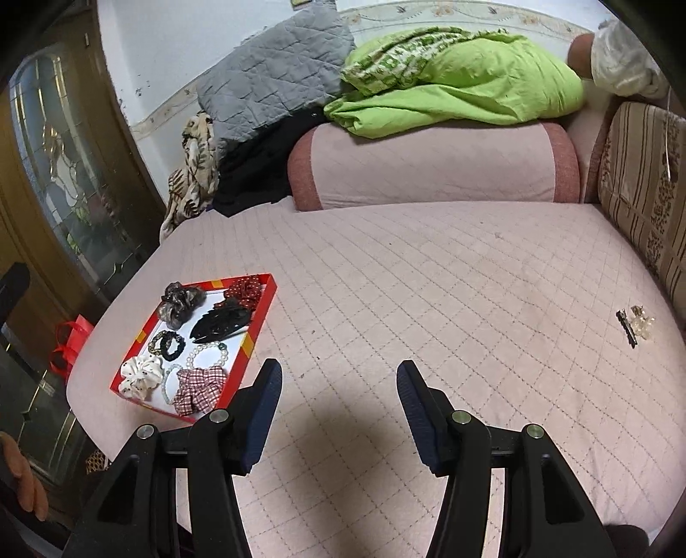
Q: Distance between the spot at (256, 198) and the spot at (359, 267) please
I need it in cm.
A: 49.1 centimetres
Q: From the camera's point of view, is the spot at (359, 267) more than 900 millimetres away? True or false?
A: false
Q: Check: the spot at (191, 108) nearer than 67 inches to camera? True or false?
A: true
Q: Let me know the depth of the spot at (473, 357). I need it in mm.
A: 267 millimetres
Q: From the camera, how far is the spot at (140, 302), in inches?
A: 21.7 inches
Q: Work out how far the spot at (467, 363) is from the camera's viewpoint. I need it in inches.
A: 10.4 inches
